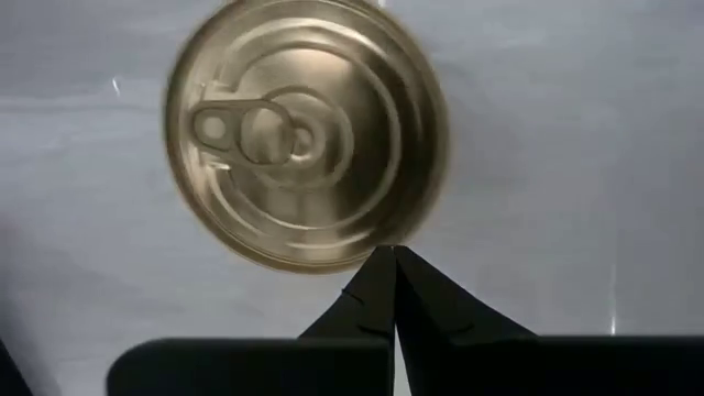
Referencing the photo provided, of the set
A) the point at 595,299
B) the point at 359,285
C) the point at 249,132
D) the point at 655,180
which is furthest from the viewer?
the point at 595,299

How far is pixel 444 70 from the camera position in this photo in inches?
5.64

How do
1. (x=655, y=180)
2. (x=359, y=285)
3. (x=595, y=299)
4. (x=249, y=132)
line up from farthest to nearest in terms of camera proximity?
(x=595, y=299) → (x=655, y=180) → (x=249, y=132) → (x=359, y=285)

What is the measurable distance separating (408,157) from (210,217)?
80 mm

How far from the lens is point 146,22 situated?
145mm

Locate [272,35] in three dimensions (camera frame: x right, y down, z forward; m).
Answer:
(-0.029, -0.058, 0.124)

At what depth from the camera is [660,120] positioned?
144 mm

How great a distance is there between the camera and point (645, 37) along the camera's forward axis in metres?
0.134

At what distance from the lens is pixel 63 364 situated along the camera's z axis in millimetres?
220

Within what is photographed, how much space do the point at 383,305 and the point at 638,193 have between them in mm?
150

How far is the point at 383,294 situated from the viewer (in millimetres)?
72

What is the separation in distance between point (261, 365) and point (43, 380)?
0.280 m

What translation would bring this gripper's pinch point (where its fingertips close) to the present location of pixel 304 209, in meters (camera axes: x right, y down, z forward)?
(-0.030, -0.016, 0.030)

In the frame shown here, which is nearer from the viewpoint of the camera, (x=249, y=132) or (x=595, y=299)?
(x=249, y=132)

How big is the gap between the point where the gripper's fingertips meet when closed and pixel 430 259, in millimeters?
71

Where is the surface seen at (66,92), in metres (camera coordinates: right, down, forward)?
(-0.129, -0.049, 0.158)

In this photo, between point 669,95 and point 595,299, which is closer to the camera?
point 669,95

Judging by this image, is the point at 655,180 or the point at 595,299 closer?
the point at 655,180

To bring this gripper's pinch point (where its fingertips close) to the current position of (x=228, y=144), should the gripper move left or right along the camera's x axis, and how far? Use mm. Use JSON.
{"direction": "left", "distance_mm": 56}

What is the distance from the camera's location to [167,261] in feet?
0.612

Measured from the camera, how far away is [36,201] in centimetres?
17.9

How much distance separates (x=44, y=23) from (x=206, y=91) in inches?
3.43

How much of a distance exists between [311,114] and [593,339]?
0.111 meters

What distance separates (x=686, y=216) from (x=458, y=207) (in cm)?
10.1

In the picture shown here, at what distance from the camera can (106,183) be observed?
17.3 centimetres

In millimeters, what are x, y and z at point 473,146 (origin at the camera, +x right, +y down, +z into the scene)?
(51, -24, 153)

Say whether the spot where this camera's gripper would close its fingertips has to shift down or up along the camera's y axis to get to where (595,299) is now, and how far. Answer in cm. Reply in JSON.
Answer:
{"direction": "down", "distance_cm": 3.0}
